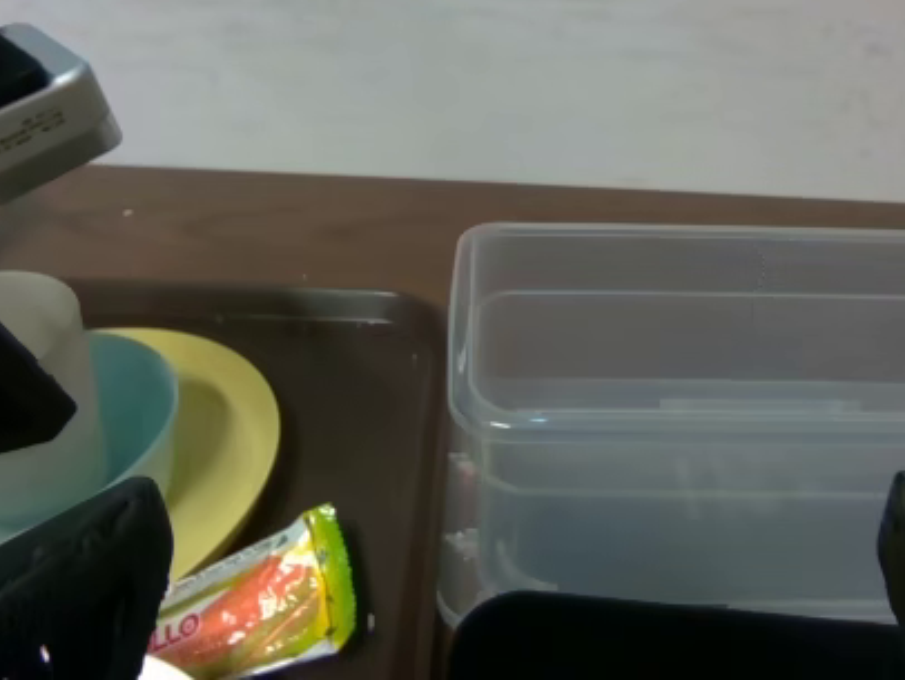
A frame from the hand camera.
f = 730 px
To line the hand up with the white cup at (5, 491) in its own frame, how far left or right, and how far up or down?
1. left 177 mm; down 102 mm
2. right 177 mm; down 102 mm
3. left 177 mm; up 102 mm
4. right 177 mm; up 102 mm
1. left 177 mm; down 102 mm
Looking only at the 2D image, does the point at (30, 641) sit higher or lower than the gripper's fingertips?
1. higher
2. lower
2. lower
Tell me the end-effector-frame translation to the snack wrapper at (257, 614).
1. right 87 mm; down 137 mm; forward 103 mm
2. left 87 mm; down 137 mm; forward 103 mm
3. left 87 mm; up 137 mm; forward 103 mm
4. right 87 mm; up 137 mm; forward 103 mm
2. left 87 mm; down 137 mm; forward 103 mm
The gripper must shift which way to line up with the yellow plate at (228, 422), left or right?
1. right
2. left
2. left
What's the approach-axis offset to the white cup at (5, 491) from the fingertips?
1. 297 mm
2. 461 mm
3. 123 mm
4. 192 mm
3. 123 mm
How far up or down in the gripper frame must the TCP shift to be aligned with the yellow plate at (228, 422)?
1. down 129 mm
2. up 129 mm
1. down 129 mm
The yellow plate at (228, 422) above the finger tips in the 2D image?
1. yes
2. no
1. yes
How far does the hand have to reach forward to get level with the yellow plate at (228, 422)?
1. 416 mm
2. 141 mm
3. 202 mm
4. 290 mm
3. 202 mm
